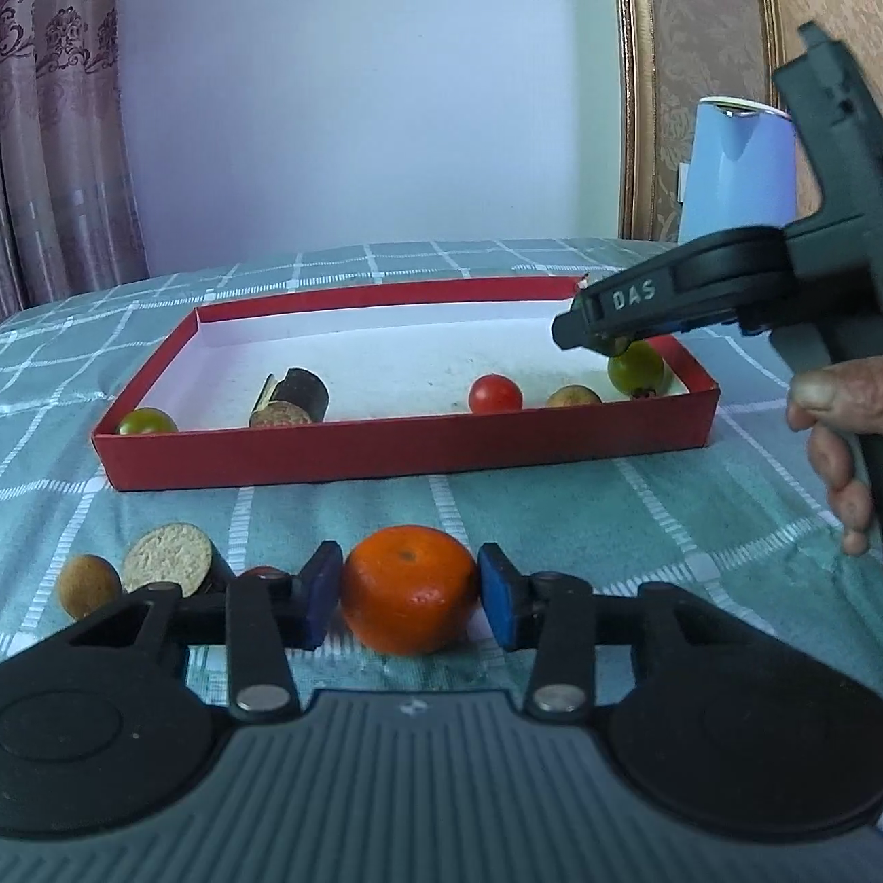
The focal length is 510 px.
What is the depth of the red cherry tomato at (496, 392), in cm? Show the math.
True span ≈ 2.7 cm
Opposite edges: (469, 395), (520, 391)
Span in pixels = sqrt((520 - 469)^2 + (395 - 391)^2) = 51 px
Depth = focal length * true span / span in pixels = 510 * 2.7 / 51 = 27.0 cm
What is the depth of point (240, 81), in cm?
94.5
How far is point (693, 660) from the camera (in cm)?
6.0
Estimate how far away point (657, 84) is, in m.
0.770
